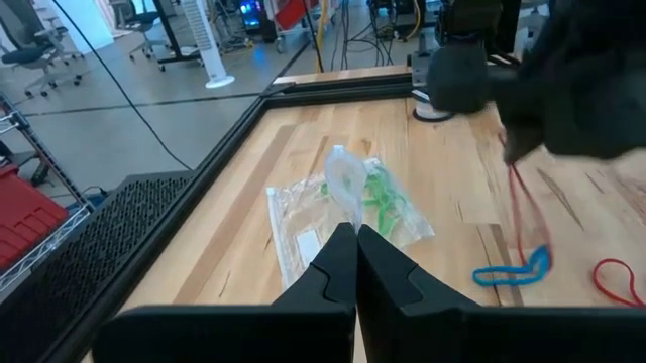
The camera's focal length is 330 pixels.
### What's the camera depth reading for the point at (281, 19)? [cm]
349.8 centimeters.

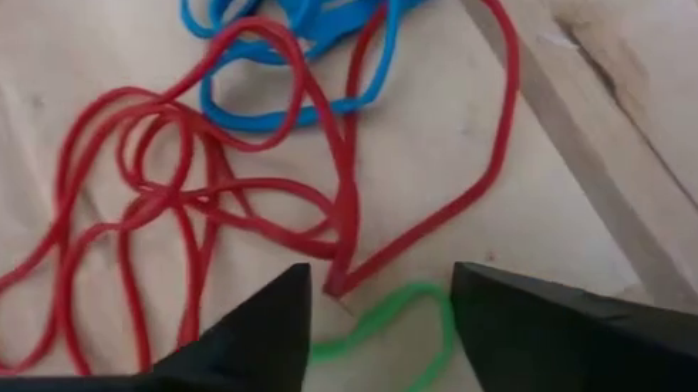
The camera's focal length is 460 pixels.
### What's the camera depth reading for the point at (37, 314)? [cm]
13.2 centimeters.

